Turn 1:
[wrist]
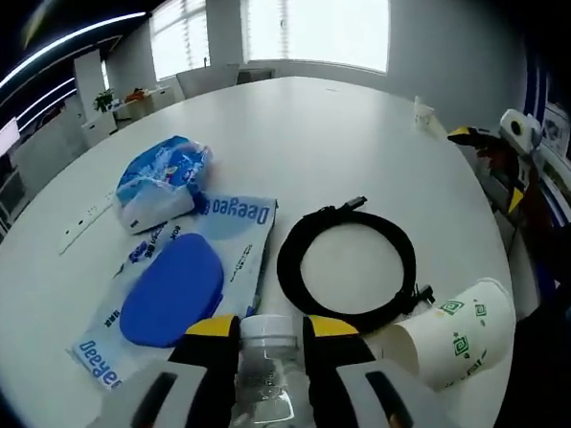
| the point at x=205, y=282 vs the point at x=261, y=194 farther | the point at x=261, y=194 |
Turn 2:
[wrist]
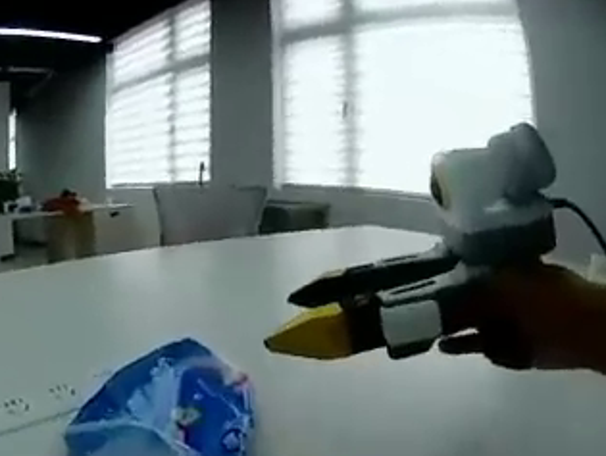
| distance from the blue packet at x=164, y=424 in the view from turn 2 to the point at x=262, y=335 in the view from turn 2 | 26.8cm |
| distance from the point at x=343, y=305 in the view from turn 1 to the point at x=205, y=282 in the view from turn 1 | 10.5cm |
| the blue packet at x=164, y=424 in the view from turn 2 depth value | 17.8cm |
